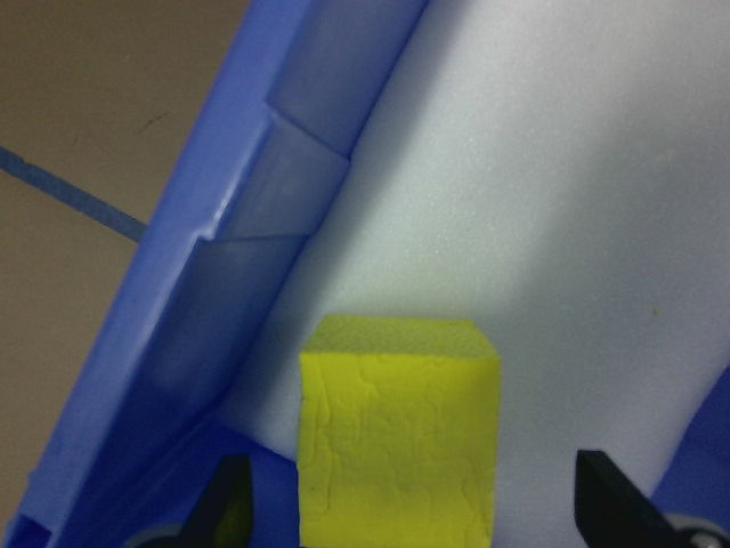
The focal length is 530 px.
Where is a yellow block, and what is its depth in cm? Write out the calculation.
Location: (399, 438)
Endpoints: (301, 431), (497, 436)
Size in pixels = sqrt((497 - 301)^2 + (436 - 431)^2) = 196 px
True size ≈ 5.7 cm
Depth = focal length * true size / size in pixels = 530 * 5.7 / 196 = 15.4 cm
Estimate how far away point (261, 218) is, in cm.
13.3
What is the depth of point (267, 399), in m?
0.219
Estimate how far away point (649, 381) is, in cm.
20.8
